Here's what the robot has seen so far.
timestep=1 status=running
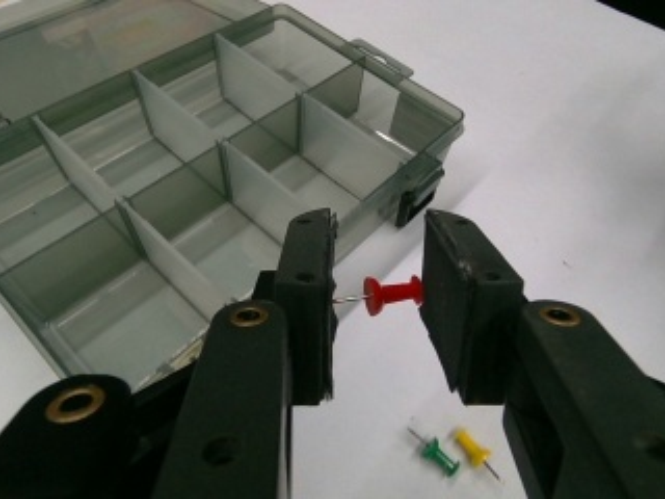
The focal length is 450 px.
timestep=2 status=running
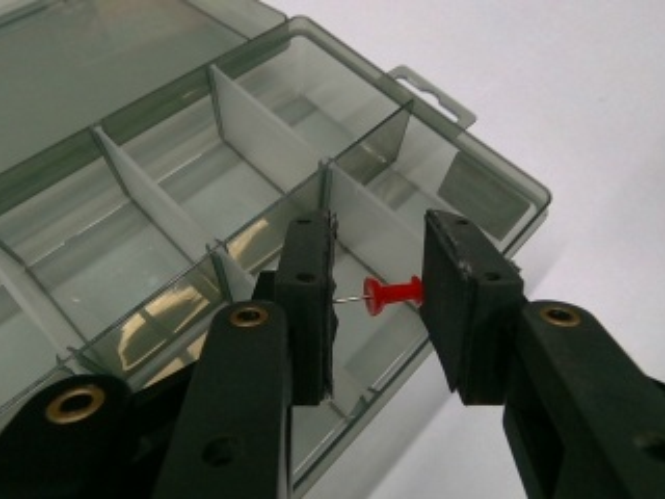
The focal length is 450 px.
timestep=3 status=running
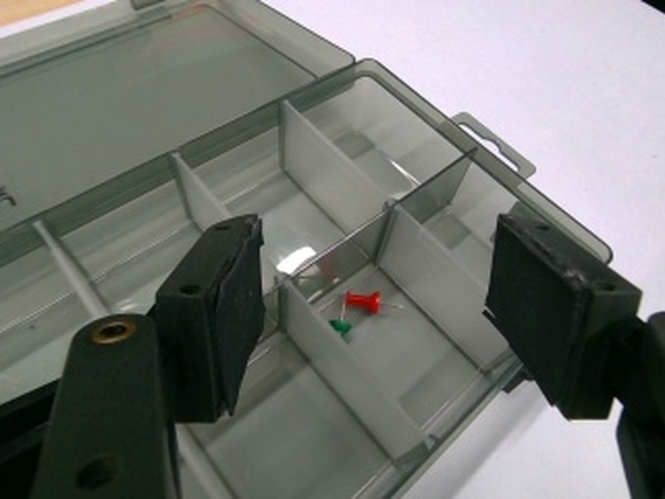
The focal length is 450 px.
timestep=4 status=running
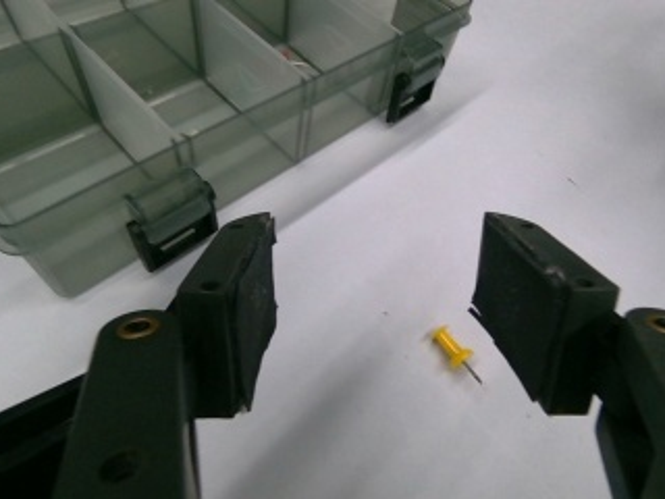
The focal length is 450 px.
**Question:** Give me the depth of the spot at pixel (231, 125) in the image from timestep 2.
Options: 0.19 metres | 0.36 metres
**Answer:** 0.19 metres

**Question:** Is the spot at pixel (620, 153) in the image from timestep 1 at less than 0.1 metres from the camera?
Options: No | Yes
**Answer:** No

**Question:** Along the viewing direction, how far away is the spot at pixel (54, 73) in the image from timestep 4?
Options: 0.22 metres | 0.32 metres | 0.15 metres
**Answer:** 0.15 metres

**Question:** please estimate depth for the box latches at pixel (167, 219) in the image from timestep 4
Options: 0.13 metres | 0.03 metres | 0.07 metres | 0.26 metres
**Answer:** 0.13 metres

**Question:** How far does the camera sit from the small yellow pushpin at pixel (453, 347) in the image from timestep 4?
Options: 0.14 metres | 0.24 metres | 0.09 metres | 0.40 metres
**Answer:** 0.14 metres

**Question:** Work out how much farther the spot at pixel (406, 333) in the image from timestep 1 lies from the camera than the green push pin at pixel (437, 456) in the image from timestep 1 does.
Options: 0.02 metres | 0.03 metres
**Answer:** 0.03 metres

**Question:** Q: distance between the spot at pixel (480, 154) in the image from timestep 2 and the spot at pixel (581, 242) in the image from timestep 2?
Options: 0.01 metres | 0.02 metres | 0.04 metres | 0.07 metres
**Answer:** 0.07 metres

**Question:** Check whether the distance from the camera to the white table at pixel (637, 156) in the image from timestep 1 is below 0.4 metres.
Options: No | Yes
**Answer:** Yes

